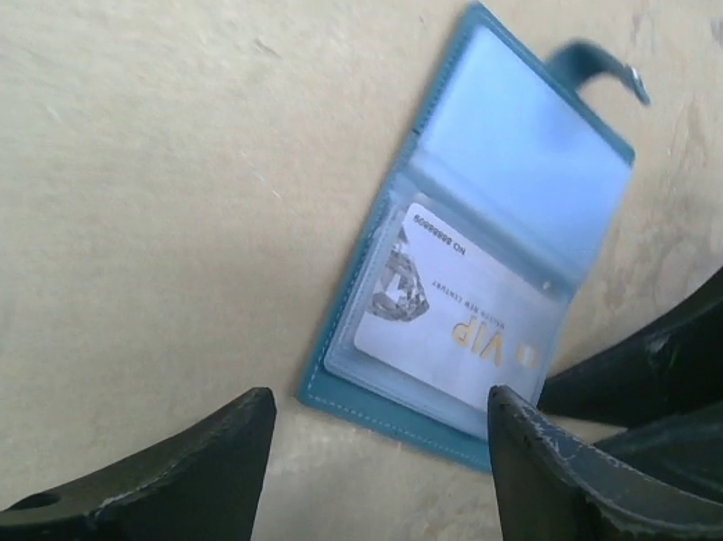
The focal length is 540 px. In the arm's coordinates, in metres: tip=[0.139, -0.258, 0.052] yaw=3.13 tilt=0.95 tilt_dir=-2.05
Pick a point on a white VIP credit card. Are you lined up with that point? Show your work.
White VIP credit card: pixel (452, 318)
Spot straight below the gripper: (324, 382)
Error right in the image: about 0.046 m
Error up in the image: about 0.021 m
Image right, in the arm's axes = (cos(yaw), sin(yaw)) = (cos(3.13), sin(3.13)) = (-1.000, 0.012)
Image up, in the arm's axes = (-sin(yaw), cos(yaw)) = (-0.012, -1.000)
Move = error right * image right + error up * image up = 0.046 * (-1.000, 0.012) + 0.021 * (-0.012, -1.000) = (-0.046, -0.020) m
Target = tip + move = (0.139, -0.258) + (-0.046, -0.020) = (0.093, -0.278) m
Length of the move = sqrt((-0.046)^2 + (-0.020)^2) = 0.050 m
Lined up (within 0.02 m)? 0.050 >= 0.02, so no
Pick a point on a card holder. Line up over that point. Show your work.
Card holder: pixel (477, 248)
Spot straight below the gripper: (324, 382)
Error right in the image: about 0.056 m
Error up in the image: about 0.047 m
Image right, in the arm's axes = (cos(yaw), sin(yaw)) = (cos(3.13), sin(3.13)) = (-1.000, 0.012)
Image up, in the arm's axes = (-sin(yaw), cos(yaw)) = (-0.012, -1.000)
Move = error right * image right + error up * image up = 0.056 * (-1.000, 0.012) + 0.047 * (-0.012, -1.000) = (-0.057, -0.046) m
Target = tip + move = (0.139, -0.258) + (-0.057, -0.046) = (0.082, -0.304) m
Length of the move = sqrt((-0.057)^2 + (-0.046)^2) = 0.073 m
Already lined up (within 0.02 m)? 0.073 >= 0.02, so no
